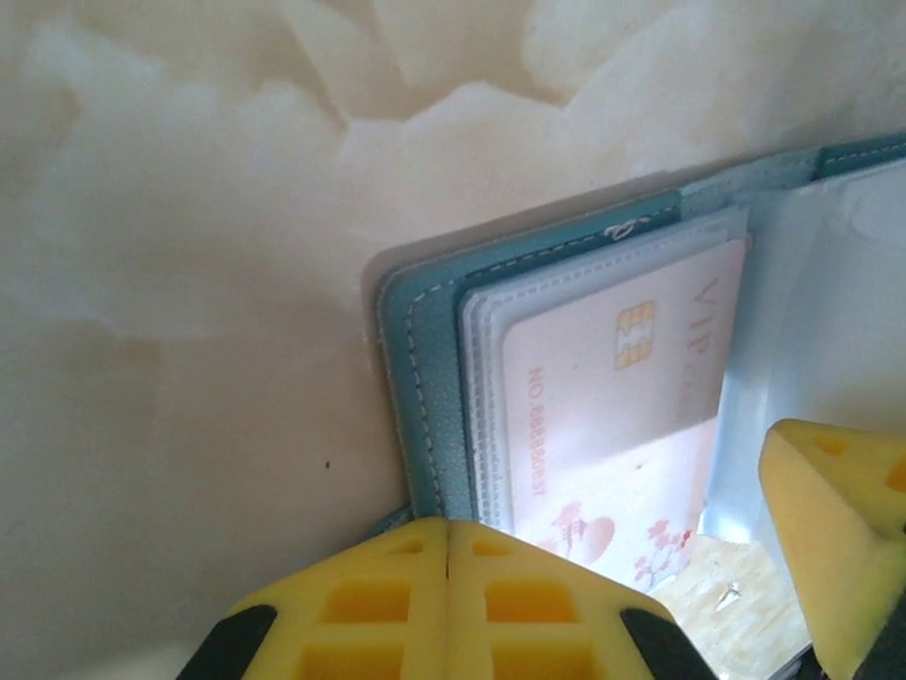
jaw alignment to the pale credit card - Right 29 mm / up 24 mm.
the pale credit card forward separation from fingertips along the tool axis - 17 mm.
